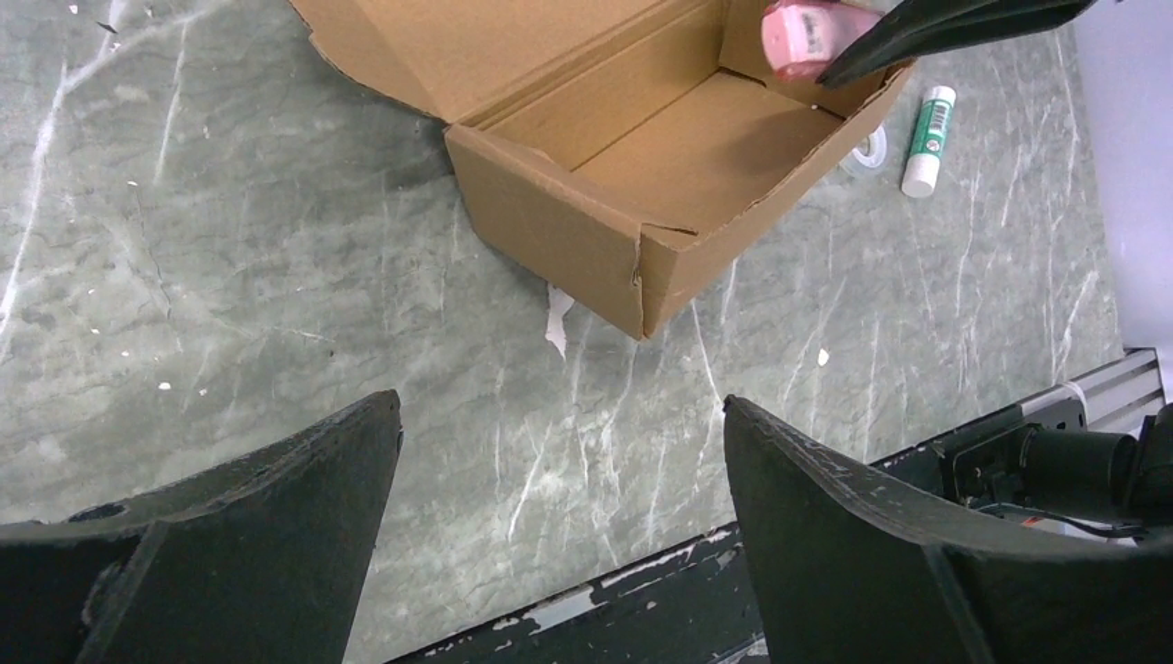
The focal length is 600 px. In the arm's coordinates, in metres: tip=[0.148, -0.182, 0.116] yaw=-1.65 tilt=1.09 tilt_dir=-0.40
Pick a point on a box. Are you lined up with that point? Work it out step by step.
Box: pixel (636, 148)
Going straight down, the gripper lands at: (430, 403)
Offset right in the picture ~ 0.091 m
Offset up in the picture ~ 0.123 m
Picture right, in the arm's axes = (cos(yaw), sin(yaw)) = (cos(-1.65), sin(-1.65)) = (-0.079, -0.997)
Picture up, in the arm's axes = (-sin(yaw), cos(yaw)) = (0.997, -0.079)
Move = offset right * picture right + offset up * picture up = 0.091 * (-0.079, -0.997) + 0.123 * (0.997, -0.079) = (0.115, -0.100) m
Target = tip + move = (0.148, -0.182) + (0.115, -0.100) = (0.263, -0.282) m
Distance to move = sqrt(0.115**2 + (-0.100)**2) = 0.152 m
Lined up (within 0.02 m)? 0.152 >= 0.02, so no
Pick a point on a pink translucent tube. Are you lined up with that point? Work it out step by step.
Pink translucent tube: pixel (812, 28)
Going straight down, the gripper lands at: (430, 403)
Offset right in the picture ~ 0.094 m
Offset up in the picture ~ 0.132 m
Picture right, in the arm's axes = (cos(yaw), sin(yaw)) = (cos(-1.65), sin(-1.65)) = (-0.079, -0.997)
Picture up, in the arm's axes = (-sin(yaw), cos(yaw)) = (0.997, -0.079)
Move = offset right * picture right + offset up * picture up = 0.094 * (-0.079, -0.997) + 0.132 * (0.997, -0.079) = (0.124, -0.104) m
Target = tip + move = (0.148, -0.182) + (0.124, -0.104) = (0.272, -0.286) m
Distance to move = sqrt(0.124**2 + (-0.104)**2) = 0.162 m
Lined up (within 0.02 m)? 0.162 >= 0.02, so no
